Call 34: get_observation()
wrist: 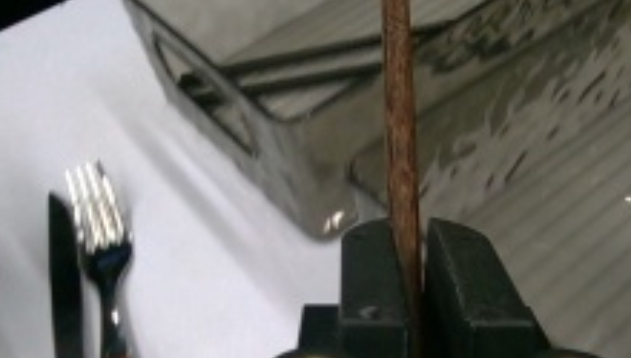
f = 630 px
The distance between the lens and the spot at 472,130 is 9.5 inches.
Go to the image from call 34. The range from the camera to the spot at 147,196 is 12.5 inches.
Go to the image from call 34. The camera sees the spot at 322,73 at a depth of 13.7 inches.
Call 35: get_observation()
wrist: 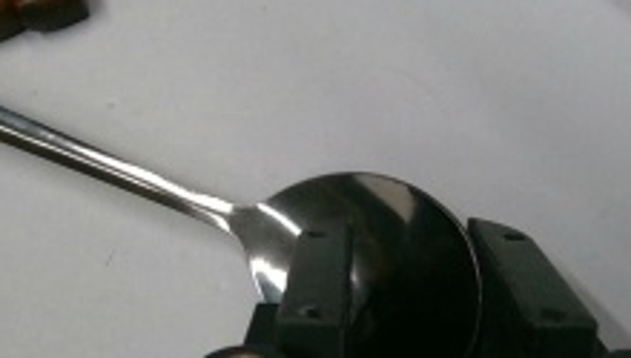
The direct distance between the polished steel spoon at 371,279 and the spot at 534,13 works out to 3.2 inches.
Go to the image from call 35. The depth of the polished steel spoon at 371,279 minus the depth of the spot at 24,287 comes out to -1.7 inches.
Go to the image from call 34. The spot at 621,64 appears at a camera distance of 11.2 inches.
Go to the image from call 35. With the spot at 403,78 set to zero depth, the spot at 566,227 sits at -0.9 inches.
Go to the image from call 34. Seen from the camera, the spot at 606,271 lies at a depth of 9.7 inches.
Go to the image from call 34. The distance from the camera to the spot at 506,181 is 11.1 inches.
